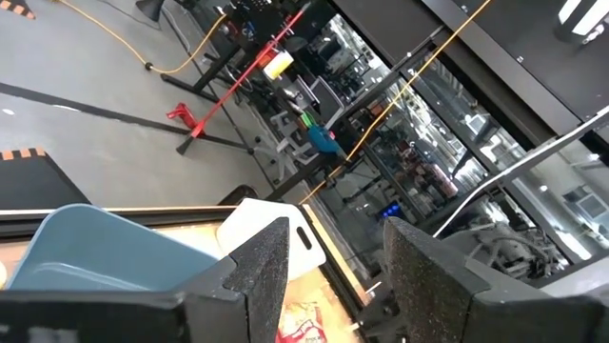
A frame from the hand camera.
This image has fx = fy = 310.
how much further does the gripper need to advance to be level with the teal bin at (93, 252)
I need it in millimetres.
169
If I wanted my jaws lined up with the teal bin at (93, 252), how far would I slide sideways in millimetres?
left 229
